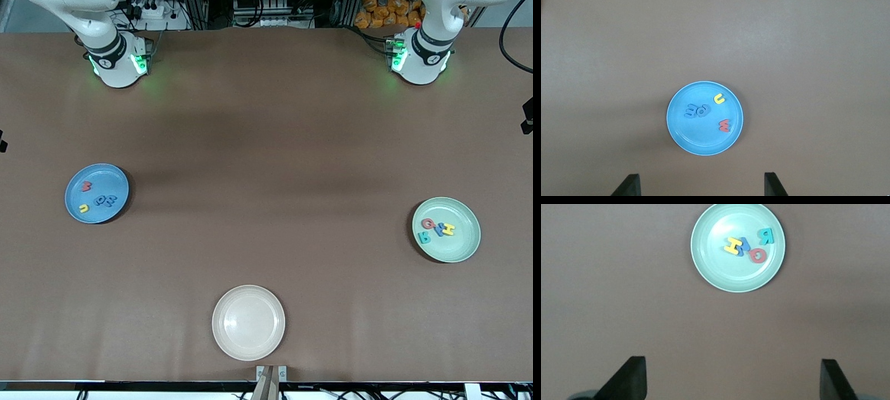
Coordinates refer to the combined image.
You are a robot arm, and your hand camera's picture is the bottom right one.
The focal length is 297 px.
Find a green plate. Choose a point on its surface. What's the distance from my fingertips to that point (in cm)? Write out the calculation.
Where the fingertips would meet: pixel (734, 373), depth ≈ 16.4 cm
Green plate: pixel (708, 248), depth ≈ 64.3 cm
Ahead = object depth - fingertip depth = 64.3 - 16.4 = 47.9 cm
Right of the fingertips ≈ -8.5 cm
Down from the fingertips ≈ -9.3 cm
Total distance = √(ahead² + right² + down²) = √(47.9² + (-8.5)² + (-9.3)²) = 49.5 cm
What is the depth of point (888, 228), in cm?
64.0
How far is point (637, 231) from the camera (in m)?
0.65
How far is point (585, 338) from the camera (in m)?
0.67
